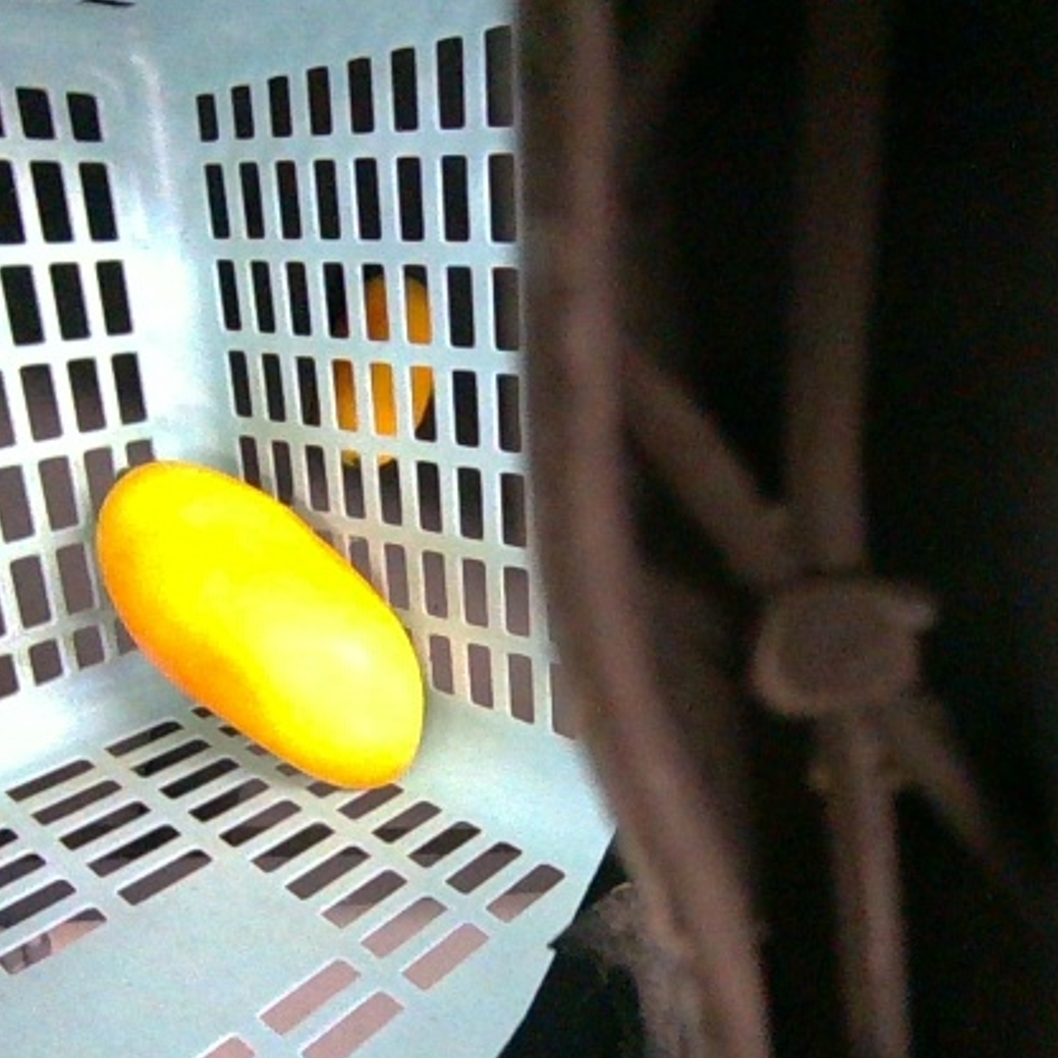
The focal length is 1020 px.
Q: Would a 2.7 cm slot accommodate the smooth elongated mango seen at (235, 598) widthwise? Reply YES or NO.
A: NO
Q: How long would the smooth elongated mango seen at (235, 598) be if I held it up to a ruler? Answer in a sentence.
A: I'd say 11.9 cm.
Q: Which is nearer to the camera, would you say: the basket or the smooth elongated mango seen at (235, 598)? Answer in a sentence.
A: I'd say the basket.
